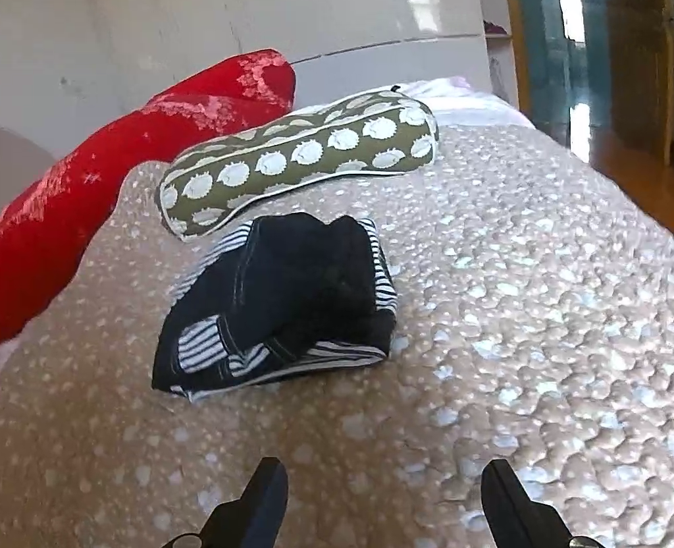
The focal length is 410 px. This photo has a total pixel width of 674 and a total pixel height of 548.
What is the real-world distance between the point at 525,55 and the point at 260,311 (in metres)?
2.873

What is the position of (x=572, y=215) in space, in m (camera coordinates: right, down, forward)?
(0.215, -0.064, 0.330)

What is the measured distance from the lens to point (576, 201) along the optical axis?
35.1 cm

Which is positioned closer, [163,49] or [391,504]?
[391,504]

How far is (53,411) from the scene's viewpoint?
1.002ft

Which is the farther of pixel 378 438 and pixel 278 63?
pixel 278 63

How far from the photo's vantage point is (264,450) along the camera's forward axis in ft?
0.700

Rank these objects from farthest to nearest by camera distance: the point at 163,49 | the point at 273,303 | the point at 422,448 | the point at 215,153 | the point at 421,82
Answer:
1. the point at 163,49
2. the point at 421,82
3. the point at 215,153
4. the point at 273,303
5. the point at 422,448

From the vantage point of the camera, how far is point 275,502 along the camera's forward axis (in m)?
0.094

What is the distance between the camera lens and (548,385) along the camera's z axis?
199 millimetres

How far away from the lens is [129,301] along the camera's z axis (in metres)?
0.445

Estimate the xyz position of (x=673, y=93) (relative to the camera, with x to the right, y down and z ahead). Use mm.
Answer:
(1790, -1166, 1527)

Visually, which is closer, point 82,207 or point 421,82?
point 82,207

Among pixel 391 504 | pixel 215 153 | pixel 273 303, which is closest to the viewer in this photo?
pixel 391 504

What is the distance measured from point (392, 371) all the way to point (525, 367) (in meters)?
0.081

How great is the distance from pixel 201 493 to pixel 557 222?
0.352m

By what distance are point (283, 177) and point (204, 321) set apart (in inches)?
12.51

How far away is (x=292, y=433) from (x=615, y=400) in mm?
186

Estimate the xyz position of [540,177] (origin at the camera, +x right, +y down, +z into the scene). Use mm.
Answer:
(229, -122, 420)

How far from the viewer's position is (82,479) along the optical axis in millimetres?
225

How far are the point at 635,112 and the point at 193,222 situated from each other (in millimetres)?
2820

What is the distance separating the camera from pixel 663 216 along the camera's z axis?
130.4cm

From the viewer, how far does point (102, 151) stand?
27.37 inches
